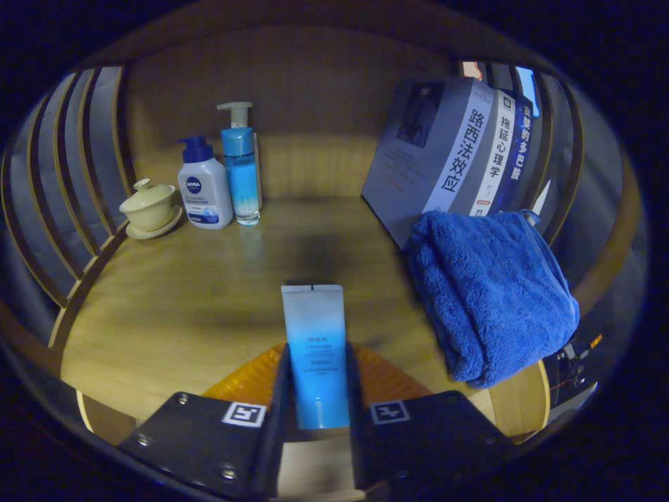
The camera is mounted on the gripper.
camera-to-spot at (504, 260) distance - 161 millimeters.
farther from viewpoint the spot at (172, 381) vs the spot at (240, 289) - The spot at (240, 289).
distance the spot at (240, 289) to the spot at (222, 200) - 139 millimeters.
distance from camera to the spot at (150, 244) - 237 millimeters.
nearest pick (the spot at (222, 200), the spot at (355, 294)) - The spot at (355, 294).
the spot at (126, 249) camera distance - 223 millimeters.
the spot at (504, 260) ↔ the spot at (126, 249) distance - 450 millimeters.
